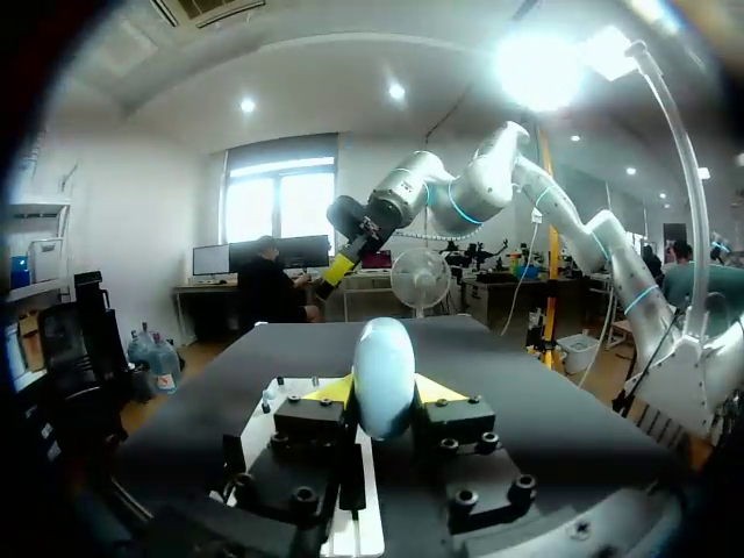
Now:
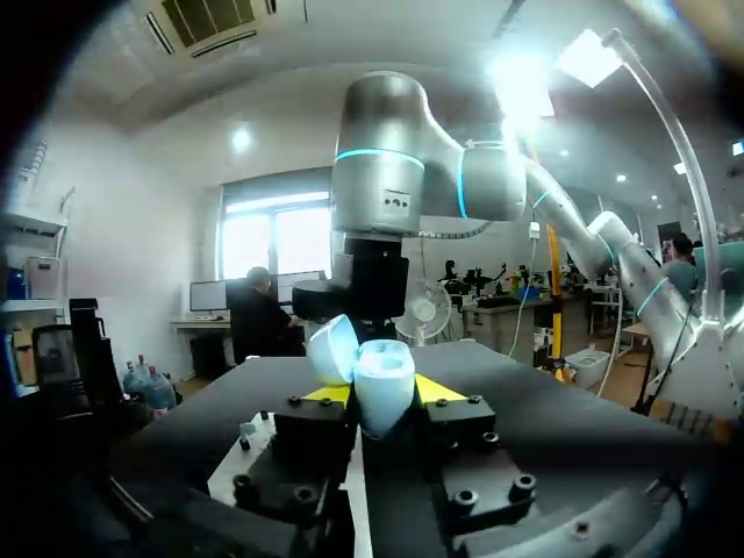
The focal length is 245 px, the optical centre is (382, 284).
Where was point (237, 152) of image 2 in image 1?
[242, 119]
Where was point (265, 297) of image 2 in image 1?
[269, 262]
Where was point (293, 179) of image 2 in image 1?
[299, 144]
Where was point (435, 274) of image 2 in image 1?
[437, 244]
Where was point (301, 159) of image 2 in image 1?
[308, 125]
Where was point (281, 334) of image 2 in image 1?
[285, 298]
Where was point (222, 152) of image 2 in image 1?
[227, 120]
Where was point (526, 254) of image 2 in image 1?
[528, 232]
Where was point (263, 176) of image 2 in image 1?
[268, 141]
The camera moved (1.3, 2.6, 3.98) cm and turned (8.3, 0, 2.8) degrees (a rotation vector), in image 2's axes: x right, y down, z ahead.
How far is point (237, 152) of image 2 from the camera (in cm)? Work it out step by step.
Same point in image 1: (242, 119)
Lens distortion: too large to triangulate
Depth by eye: about 210.8 cm
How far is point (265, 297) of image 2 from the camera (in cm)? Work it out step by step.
Same point in image 1: (269, 262)
Lens distortion: too large to triangulate
Depth by eye: about 171.4 cm
